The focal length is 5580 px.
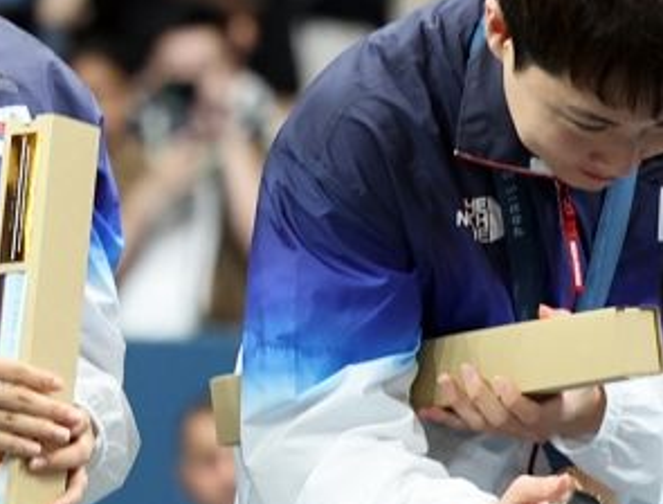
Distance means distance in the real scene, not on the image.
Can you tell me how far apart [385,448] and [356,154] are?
37cm

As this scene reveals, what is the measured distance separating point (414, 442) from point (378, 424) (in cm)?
7

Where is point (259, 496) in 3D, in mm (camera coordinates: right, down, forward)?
(-91, 309, 7082)

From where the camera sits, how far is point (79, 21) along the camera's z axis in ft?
52.5

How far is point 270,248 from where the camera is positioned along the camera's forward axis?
23.1 feet

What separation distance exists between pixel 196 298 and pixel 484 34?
7945 millimetres

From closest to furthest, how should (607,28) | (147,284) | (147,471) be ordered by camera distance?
(607,28)
(147,471)
(147,284)

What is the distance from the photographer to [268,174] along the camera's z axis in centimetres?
709

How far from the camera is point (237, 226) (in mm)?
14865

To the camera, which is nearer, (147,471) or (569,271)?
(569,271)

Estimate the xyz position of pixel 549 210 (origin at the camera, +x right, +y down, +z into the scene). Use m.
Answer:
(0.27, -0.05, 6.89)

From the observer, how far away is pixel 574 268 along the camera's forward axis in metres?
6.93

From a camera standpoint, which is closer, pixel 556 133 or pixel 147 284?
pixel 556 133

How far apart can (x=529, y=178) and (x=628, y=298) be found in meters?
0.32

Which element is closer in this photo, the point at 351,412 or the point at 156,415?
the point at 351,412

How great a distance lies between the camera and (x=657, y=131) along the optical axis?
255 inches

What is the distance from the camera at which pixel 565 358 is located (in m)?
6.45

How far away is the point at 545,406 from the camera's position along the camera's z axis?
663 centimetres

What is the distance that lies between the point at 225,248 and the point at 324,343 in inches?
314

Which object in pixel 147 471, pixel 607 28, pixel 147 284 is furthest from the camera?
pixel 147 284

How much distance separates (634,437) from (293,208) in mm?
523

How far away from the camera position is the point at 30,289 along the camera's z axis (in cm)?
633

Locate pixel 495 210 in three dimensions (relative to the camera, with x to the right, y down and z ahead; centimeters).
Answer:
(20, -5, 686)
